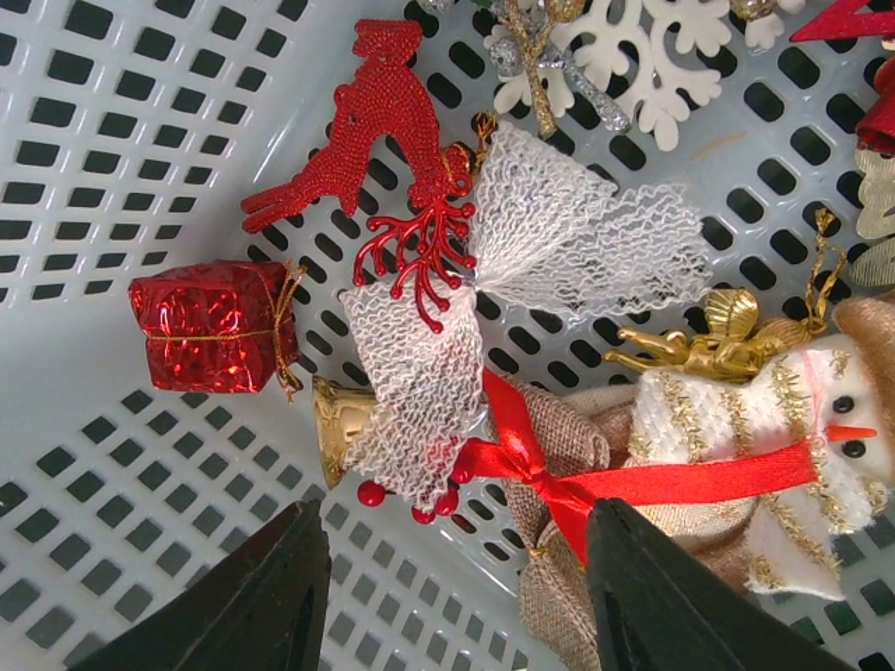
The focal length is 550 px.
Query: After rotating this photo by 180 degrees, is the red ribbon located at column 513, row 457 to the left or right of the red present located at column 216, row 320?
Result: Left.
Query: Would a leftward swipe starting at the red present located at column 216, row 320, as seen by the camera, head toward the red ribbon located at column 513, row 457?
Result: No.
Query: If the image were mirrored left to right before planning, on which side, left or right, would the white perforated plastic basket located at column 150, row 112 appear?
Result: Right.
